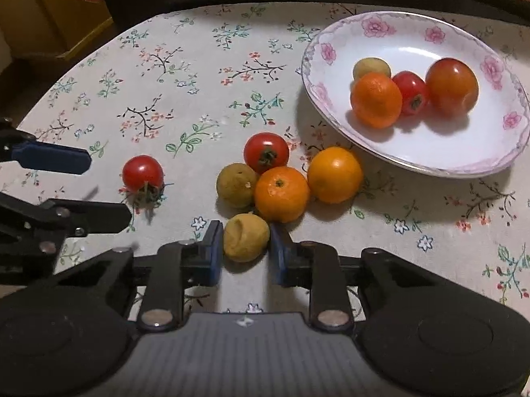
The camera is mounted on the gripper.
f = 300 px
1. Would turning the camera to the right make the small yellow fruit at (366,62) drift toward the edge of the frame?
No
2. Suppose the small yellow fruit at (366,62) was accidentally set down in the yellow-green fruit at (245,231)'s spot. To return it, should it go right or left in this view?
Right
